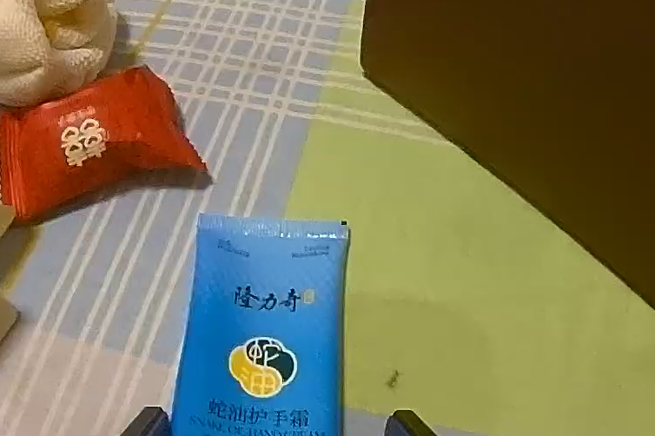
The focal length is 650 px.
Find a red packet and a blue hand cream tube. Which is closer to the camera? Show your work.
Red packet: pixel (98, 154), depth ~ 19.2 cm
Blue hand cream tube: pixel (258, 389), depth ~ 13.8 cm
Depths: 13.8 < 19.2
Closer: blue hand cream tube
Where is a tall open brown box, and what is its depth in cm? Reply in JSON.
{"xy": [627, 102], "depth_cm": 14.8}
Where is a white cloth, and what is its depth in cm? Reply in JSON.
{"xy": [28, 24], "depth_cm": 18.3}
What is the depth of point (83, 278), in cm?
19.2
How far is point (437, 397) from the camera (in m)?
0.174
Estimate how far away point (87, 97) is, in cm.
19.6
